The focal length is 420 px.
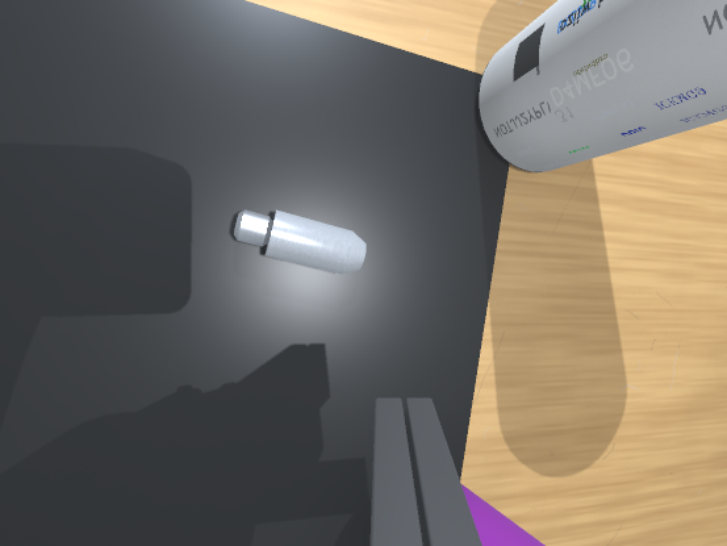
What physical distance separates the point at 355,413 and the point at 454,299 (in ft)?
0.242

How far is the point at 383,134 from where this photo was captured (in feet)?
0.656

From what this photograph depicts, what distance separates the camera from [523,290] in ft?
0.730

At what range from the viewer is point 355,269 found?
184 mm

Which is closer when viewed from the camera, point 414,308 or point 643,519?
point 414,308

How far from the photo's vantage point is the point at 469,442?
0.713 ft

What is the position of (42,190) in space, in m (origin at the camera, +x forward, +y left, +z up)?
(0.166, 0.123, 0.032)

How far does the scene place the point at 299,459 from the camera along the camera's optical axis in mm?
195

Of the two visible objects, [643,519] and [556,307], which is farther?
[643,519]

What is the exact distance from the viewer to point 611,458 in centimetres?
24.1

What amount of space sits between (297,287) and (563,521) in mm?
200

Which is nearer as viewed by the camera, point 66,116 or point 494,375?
point 66,116

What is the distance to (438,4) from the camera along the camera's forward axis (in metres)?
0.205

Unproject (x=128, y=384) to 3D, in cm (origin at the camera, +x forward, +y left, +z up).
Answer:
(17.6, 9.7, -4.6)

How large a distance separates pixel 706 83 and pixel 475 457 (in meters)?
0.183

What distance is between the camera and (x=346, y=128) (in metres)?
0.196

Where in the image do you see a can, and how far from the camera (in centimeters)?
(638, 62), 12.8 centimeters

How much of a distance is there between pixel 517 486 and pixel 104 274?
226 millimetres

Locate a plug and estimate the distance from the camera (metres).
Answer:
(303, 241), 0.173 metres
